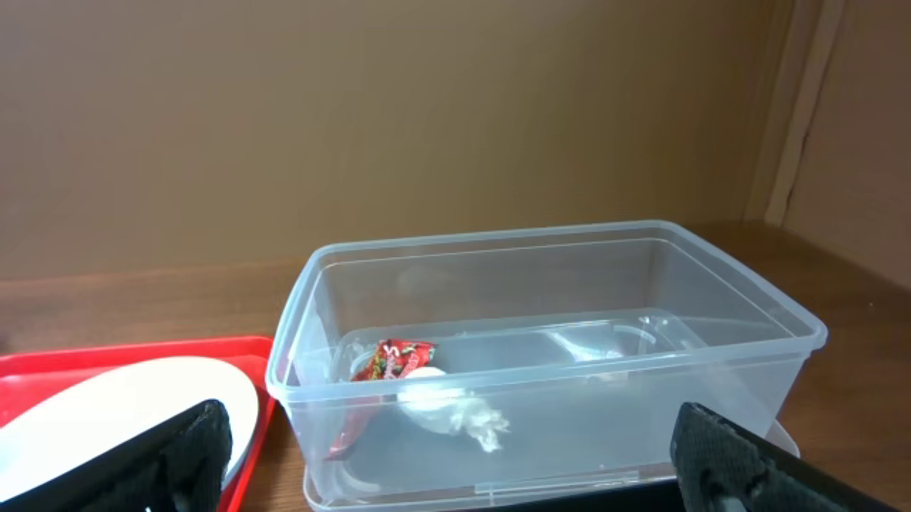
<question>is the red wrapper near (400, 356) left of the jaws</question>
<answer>yes</answer>
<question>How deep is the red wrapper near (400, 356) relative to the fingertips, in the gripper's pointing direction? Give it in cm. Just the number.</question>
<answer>24.7</answer>
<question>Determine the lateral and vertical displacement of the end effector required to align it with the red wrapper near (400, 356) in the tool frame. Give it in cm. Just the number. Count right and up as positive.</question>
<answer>-4.4, -16.9</answer>
